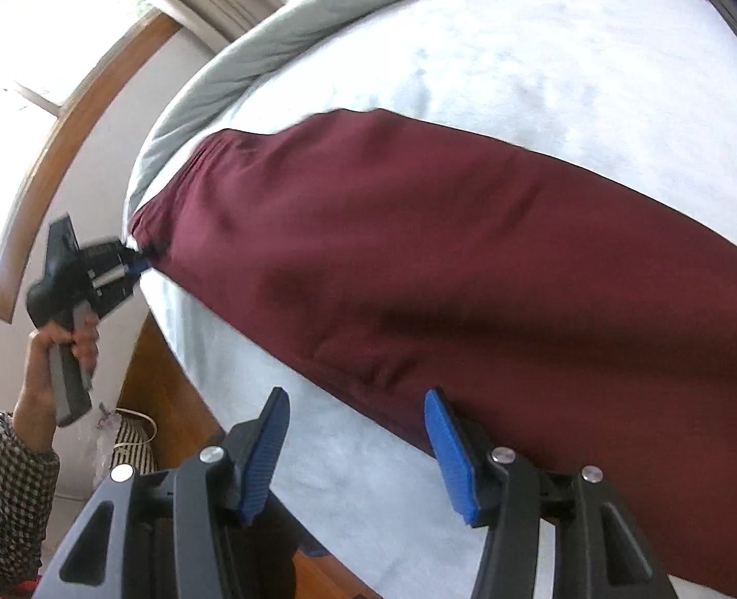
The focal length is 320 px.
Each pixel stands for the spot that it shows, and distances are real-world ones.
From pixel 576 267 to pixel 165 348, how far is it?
1.595 metres

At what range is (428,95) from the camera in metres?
0.268

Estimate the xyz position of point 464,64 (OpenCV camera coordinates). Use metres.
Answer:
(0.108, -0.260, 0.267)

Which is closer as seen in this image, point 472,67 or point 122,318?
point 472,67

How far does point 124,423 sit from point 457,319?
1724mm

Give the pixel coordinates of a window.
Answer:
(9,82)

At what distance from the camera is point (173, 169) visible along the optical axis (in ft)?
1.748

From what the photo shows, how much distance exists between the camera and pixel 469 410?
133mm

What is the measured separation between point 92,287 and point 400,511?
34.7cm

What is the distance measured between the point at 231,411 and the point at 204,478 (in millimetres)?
208

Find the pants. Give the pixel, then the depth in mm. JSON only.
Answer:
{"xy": [459, 268], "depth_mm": 147}

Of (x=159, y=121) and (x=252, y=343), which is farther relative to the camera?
(x=159, y=121)

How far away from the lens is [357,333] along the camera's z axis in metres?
0.172

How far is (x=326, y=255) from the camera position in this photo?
18.4 cm

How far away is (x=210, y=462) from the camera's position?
67 mm

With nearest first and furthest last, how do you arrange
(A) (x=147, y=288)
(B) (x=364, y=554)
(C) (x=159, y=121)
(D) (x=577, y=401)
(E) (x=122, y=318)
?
(D) (x=577, y=401) < (B) (x=364, y=554) < (A) (x=147, y=288) < (C) (x=159, y=121) < (E) (x=122, y=318)

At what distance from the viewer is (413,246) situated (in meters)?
0.163

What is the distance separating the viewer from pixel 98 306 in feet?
0.836

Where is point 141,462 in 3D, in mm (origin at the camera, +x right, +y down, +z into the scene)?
(-1091, 772, 1084)
